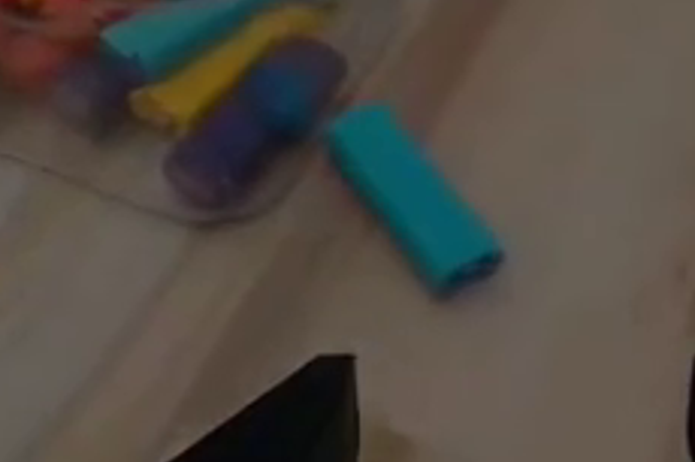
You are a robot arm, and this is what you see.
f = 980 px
Which way in the image, up or down, should the robot move the blue block near (433,224) to put it at the yellow block near (173,104)?
[a] up [b] down
[a] up
Assess: is the blue block near (433,224) narrow enough for a finger spread of 5.6 cm?
[a] No [b] Yes
[b] Yes
In the camera view, which way is the yellow block near (173,104) from the blue block near (433,224): left or right?
[a] right [b] left
[b] left
